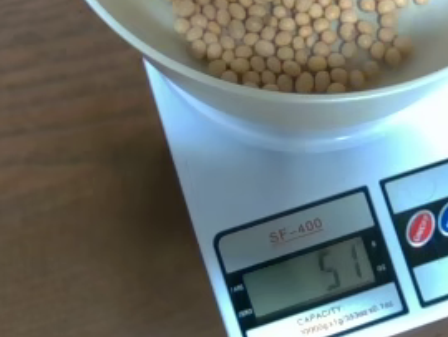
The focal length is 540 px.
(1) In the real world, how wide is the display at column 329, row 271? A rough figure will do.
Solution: 2 cm
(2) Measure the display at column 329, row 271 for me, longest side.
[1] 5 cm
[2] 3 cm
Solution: 1
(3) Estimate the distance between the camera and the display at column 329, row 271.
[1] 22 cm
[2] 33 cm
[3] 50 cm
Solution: 1
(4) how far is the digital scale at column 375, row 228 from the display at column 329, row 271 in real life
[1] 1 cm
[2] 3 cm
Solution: 2
